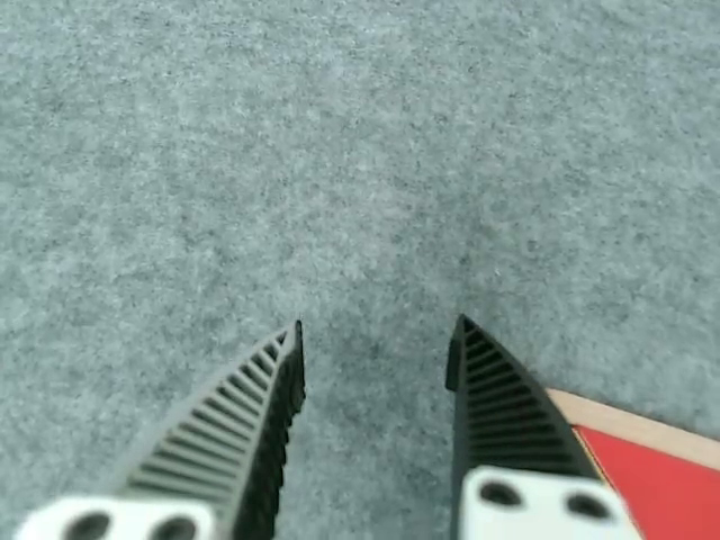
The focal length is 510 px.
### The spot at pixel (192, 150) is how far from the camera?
Roughly 18.3 cm from the viewpoint.

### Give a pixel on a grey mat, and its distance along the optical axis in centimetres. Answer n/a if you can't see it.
(336, 134), 19.2 cm

